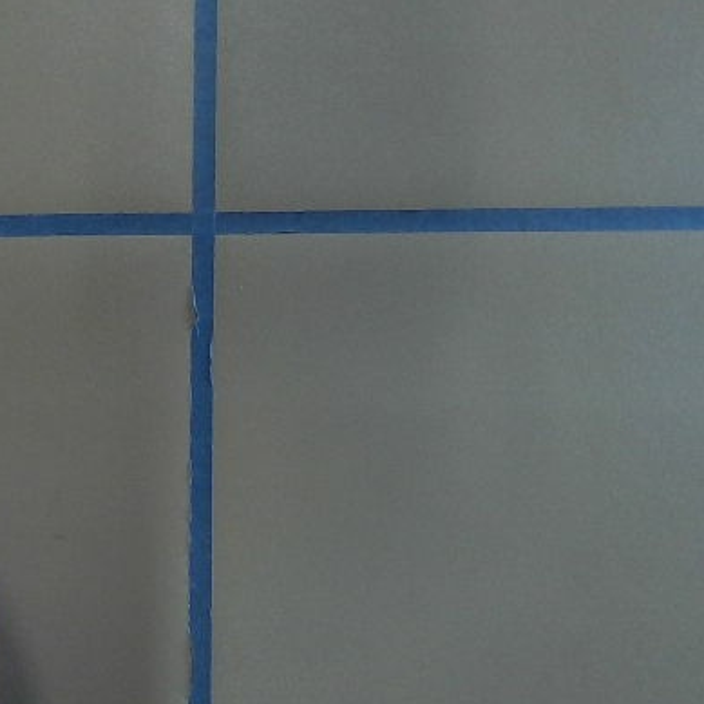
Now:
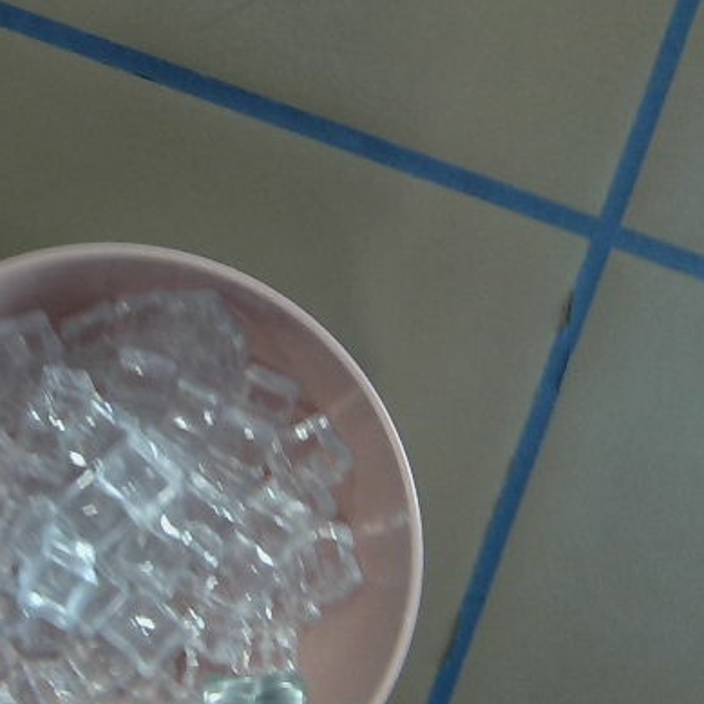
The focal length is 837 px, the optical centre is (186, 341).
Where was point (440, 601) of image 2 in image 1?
[169, 629]
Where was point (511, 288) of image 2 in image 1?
[131, 305]
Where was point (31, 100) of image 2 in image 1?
out of view
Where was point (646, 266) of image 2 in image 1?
[255, 240]
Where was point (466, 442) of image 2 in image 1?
[139, 464]
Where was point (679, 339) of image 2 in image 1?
[313, 297]
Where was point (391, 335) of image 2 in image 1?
[35, 386]
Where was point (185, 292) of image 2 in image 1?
out of view
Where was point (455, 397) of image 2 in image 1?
[113, 424]
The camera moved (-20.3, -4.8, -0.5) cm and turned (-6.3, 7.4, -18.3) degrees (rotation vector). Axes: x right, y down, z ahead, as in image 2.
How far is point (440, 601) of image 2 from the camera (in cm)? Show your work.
Match in image 1: (169, 629)
Lens distortion: small
Corrected for the turn = (169, 629) rotated by (6.3, -7.4, 18.3) degrees = (-11, 498)
Parallax in x = -11 - 440 = -451 px
Pixels from centre = -11 - 186 = -197 px
Depth = (focal length * move right - pixels from centre * move ahead) / parallax = (837 * (-20.3) - (-197) * (-0.5)) / (-451) = (-16991.1 - 98.5) / (-451) = -17089.6 / (-451) = 37.9 cm
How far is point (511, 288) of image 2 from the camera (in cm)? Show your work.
Match in image 1: (131, 305)
Lens distortion: small
Corrected for the turn = (131, 305) rotated by (6.3, -7.4, 18.3) degrees = (51, 179)
Parallax in x = 51 - 511 = -460 px
Pixels from centre = 51 - 186 = -135 px
Depth = (focal length * move right - pixels from centre * move ahead) / parallax = (837 * (-20.3) - (-135) * (-0.5)) / (-460) = (-16991.1 - 67.5) / (-460) = -17058.6 / (-460) = 37.1 cm
